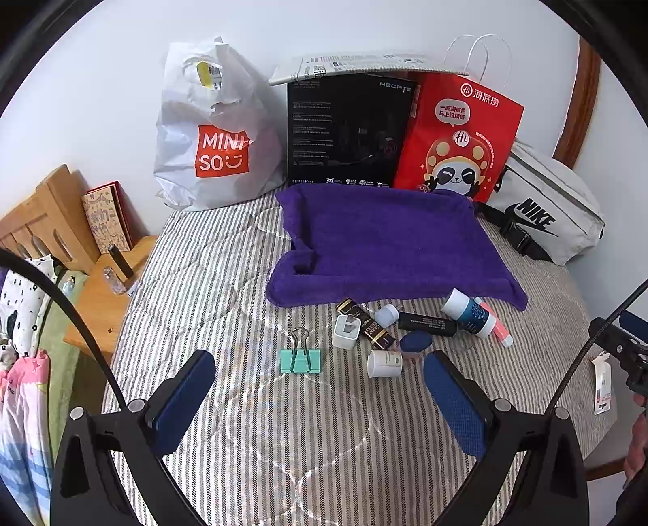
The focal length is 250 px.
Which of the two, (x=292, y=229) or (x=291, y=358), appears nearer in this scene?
(x=291, y=358)

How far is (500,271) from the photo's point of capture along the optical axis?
12.40 inches

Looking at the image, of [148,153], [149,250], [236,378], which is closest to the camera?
[236,378]

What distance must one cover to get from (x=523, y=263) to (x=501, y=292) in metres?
0.158

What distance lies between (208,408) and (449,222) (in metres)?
0.482

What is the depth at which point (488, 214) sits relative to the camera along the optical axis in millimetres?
441

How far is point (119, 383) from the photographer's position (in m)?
0.214

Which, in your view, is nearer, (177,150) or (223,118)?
(223,118)

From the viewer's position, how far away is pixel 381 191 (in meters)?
0.410

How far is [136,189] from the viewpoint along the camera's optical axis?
0.511 metres

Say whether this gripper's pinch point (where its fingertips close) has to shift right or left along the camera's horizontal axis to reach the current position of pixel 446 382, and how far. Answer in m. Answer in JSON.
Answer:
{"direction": "right", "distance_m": 0.051}

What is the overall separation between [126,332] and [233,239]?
21.5cm

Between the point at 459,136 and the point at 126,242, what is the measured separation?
86.6 cm

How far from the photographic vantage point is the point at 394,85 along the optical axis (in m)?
0.295

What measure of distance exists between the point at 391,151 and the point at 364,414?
0.418 m

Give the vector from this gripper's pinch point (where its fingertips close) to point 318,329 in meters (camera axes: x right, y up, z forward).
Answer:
(-0.001, -0.022, 0.154)

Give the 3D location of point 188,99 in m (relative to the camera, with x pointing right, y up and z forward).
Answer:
(-0.165, 0.228, 0.218)

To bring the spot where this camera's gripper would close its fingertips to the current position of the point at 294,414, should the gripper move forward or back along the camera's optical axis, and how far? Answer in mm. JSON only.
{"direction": "forward", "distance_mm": 90}

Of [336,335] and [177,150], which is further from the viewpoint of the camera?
[177,150]

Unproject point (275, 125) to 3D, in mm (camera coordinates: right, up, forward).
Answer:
(-78, 271, 368)

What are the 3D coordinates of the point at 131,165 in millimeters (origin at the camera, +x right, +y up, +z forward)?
(-491, 300, 459)

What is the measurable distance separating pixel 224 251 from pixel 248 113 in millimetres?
205

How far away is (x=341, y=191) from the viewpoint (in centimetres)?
40.6

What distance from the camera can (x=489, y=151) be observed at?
1.158 ft

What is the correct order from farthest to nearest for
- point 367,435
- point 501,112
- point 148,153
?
point 148,153 → point 501,112 → point 367,435

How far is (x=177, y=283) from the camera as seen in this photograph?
31.3 cm

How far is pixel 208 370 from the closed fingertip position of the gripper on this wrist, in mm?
60
